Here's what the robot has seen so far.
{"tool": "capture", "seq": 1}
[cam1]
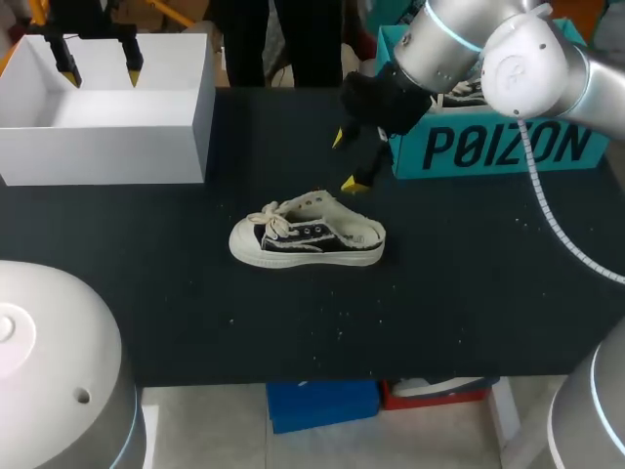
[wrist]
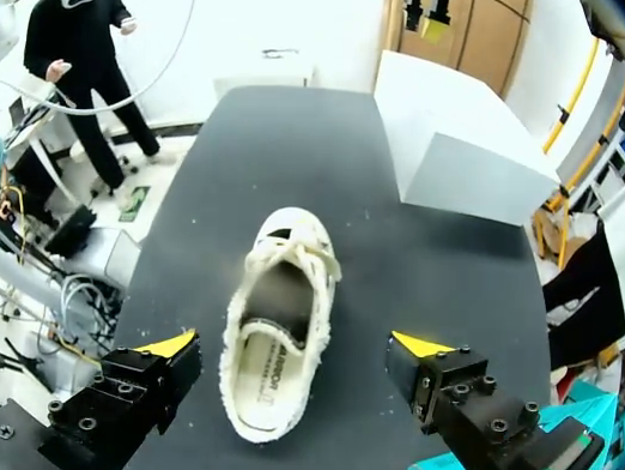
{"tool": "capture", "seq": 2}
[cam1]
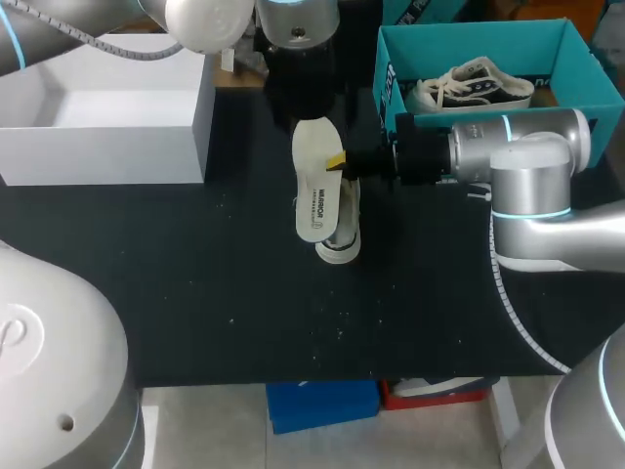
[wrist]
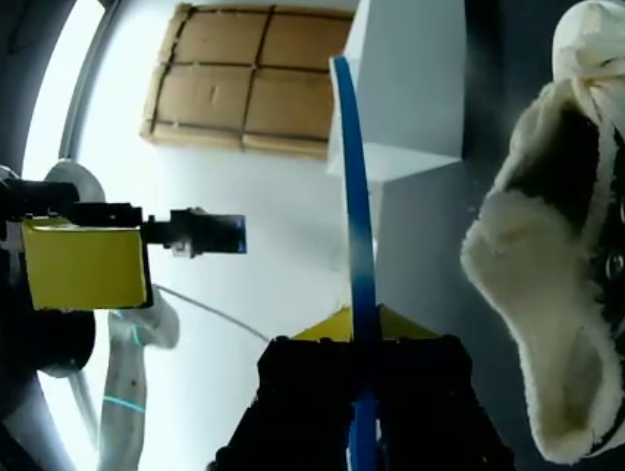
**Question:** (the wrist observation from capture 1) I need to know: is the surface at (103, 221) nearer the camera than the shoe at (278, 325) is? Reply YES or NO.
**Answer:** NO

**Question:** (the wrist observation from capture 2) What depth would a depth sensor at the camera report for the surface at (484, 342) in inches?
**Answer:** ~10.0 in

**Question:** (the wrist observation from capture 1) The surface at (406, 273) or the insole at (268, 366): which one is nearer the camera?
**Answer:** the insole at (268, 366)

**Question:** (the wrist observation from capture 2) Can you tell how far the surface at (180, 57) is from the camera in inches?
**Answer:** ~54.0 in

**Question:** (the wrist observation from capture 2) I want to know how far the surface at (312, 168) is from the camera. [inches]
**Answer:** ~60.2 in

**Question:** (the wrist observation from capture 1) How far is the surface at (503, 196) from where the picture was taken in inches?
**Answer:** ~13.2 in

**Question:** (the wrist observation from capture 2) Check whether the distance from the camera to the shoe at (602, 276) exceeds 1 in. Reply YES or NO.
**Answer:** YES

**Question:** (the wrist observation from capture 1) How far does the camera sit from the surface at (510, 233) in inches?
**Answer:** ~14.8 in

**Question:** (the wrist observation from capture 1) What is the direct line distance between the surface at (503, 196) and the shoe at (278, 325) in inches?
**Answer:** ~15.8 in

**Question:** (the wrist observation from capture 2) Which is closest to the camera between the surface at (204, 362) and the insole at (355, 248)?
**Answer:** the insole at (355, 248)

